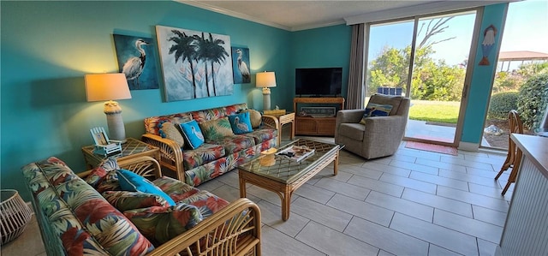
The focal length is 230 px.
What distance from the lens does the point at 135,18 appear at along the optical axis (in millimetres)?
2627

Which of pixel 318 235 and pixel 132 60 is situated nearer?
pixel 318 235

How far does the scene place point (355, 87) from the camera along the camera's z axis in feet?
14.7

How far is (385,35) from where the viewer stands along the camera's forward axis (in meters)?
4.16

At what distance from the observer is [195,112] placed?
316 cm

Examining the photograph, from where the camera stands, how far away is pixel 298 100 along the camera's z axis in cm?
457

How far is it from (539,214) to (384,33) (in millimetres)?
3880

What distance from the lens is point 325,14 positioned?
13.1ft

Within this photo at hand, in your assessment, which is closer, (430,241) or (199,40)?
(430,241)

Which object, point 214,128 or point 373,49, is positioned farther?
point 373,49

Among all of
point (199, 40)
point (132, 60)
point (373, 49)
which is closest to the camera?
point (132, 60)

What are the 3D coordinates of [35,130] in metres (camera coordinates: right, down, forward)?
(-2.21, 0.02, 2.11)

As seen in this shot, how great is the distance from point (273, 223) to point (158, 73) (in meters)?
2.32

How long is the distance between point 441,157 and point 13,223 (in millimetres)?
4796

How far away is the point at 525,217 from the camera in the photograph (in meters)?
1.18

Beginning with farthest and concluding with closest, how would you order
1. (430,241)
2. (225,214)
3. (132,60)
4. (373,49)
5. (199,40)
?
(373,49), (199,40), (132,60), (430,241), (225,214)

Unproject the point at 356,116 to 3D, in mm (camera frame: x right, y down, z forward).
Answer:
(1388, -201, 3816)

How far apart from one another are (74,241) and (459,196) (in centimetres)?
299

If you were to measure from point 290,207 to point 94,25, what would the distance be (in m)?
2.70

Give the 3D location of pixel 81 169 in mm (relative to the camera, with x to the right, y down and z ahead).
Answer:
(-2082, 445, 2461)

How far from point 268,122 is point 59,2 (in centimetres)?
272

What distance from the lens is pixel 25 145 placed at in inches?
81.6

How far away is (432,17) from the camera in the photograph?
3.70m
